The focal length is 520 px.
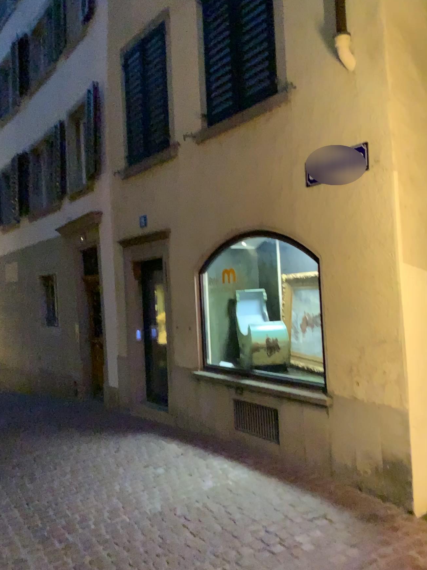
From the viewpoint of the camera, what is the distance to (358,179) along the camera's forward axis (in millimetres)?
3890

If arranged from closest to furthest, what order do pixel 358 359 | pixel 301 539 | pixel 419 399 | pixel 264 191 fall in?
pixel 301 539, pixel 419 399, pixel 358 359, pixel 264 191

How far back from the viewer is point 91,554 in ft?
11.0

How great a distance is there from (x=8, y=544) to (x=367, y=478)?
2.56 m

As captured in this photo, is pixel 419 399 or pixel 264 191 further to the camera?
pixel 264 191

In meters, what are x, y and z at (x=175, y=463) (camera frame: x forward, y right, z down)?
(5.01, -0.36, 1.69)

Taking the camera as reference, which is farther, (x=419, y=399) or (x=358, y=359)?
(x=358, y=359)

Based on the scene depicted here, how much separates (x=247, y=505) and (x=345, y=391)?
3.69ft

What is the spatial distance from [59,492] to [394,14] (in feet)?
15.4

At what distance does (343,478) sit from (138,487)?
5.51 ft

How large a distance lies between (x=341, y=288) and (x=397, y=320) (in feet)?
1.86

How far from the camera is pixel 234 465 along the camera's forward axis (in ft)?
15.8

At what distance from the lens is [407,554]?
3.06 metres

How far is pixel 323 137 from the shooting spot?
165 inches

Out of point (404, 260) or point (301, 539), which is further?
point (404, 260)

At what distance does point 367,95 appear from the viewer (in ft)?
12.4

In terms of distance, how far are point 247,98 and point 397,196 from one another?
1880 mm

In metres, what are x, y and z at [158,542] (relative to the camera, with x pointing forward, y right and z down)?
(3.43, -0.36, 1.66)

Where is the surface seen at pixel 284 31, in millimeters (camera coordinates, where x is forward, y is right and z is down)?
(4548, 625, -2240)

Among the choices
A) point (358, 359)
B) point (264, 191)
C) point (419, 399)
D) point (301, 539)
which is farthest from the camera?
point (264, 191)

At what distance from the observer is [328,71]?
4.13 metres

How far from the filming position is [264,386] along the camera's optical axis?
4855 mm

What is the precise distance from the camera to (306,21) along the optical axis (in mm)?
4317
